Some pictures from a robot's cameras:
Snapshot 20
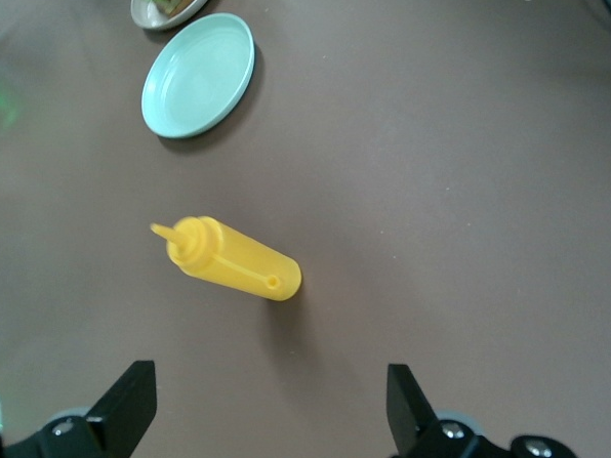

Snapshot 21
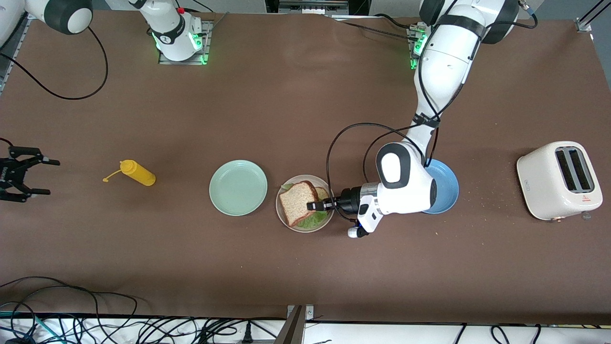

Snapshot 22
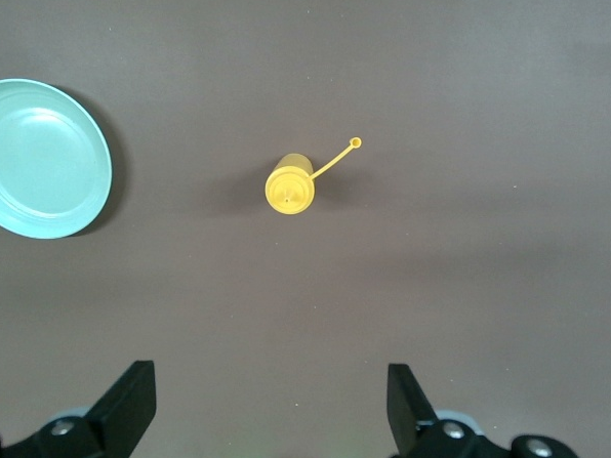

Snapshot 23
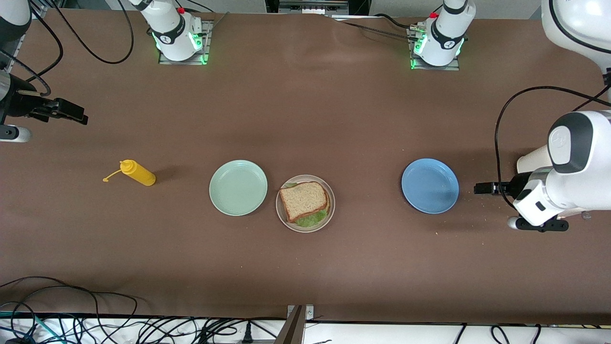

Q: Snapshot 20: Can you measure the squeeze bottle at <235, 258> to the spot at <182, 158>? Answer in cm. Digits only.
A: 28.9
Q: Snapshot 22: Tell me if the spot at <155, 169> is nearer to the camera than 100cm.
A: yes
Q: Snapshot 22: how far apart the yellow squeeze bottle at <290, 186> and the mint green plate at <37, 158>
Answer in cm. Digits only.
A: 36.1
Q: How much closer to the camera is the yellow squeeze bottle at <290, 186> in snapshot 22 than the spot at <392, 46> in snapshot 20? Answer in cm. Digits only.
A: 7.5
